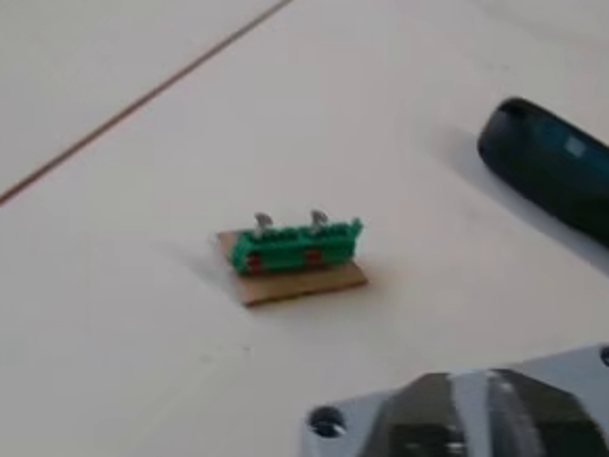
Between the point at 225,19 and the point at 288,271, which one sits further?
the point at 225,19

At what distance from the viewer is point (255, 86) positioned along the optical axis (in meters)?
0.368

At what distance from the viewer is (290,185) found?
332mm

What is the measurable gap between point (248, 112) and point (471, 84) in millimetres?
136

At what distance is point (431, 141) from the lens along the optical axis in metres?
0.386

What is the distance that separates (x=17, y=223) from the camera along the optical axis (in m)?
0.276

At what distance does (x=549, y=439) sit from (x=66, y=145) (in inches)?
10.27

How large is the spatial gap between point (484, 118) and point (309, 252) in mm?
163

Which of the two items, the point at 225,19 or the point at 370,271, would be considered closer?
the point at 370,271

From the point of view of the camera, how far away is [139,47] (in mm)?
359

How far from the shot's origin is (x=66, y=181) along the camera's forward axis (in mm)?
295

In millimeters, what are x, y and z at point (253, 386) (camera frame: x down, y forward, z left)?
(50, 261, 16)

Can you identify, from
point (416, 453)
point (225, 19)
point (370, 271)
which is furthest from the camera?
point (225, 19)

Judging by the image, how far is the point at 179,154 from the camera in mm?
323

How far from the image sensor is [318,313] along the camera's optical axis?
29.0 cm

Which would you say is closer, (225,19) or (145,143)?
(145,143)

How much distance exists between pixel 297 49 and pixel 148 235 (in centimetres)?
14.6

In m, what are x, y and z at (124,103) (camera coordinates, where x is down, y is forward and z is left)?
(-0.047, 0.332, 0.068)

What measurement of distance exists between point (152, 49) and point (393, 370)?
0.172 metres

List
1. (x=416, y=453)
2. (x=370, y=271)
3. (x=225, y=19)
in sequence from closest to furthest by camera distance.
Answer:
(x=416, y=453)
(x=370, y=271)
(x=225, y=19)

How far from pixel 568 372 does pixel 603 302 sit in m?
0.209

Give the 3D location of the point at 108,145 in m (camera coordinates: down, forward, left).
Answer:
(-0.029, 0.314, 0.070)

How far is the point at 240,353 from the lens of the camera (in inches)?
10.56
